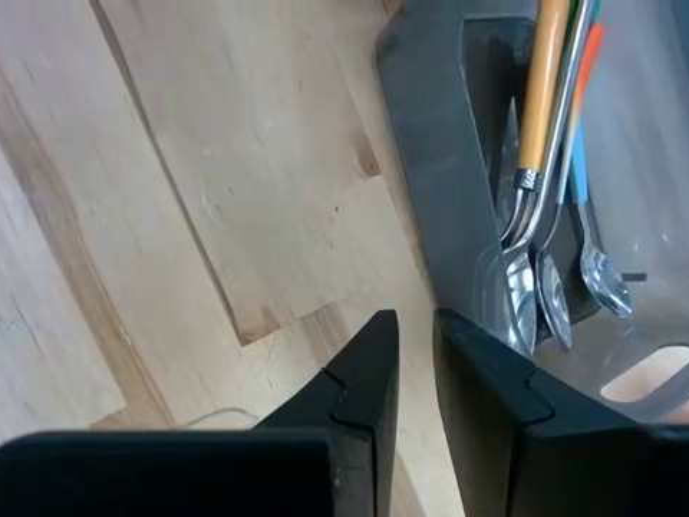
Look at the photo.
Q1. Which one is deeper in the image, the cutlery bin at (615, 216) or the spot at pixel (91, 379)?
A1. The cutlery bin at (615, 216).

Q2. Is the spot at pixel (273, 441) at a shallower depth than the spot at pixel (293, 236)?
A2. Yes.

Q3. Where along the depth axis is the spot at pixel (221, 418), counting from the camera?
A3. 7.3 inches.

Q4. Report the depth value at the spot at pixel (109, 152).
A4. 6.8 inches.

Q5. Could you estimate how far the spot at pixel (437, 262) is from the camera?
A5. 8.3 inches.

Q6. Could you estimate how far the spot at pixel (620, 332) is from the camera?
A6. 9.4 inches.

